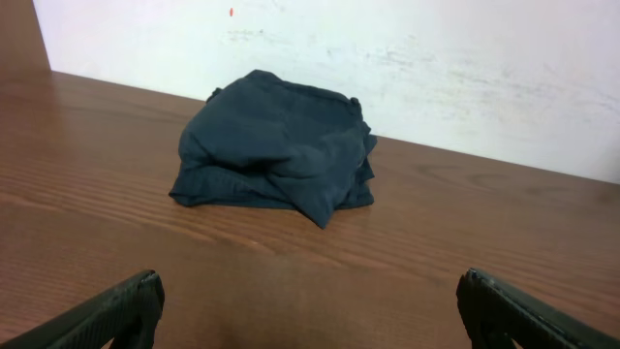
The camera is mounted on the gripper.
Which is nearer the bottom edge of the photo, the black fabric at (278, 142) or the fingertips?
The fingertips.
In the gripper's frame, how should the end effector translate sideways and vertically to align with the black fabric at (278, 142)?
3.7 centimetres left, 4.8 centimetres down.
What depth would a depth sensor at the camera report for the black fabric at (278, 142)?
34.6 centimetres.
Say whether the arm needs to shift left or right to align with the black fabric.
Left.
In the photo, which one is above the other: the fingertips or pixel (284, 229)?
Pixel (284, 229).
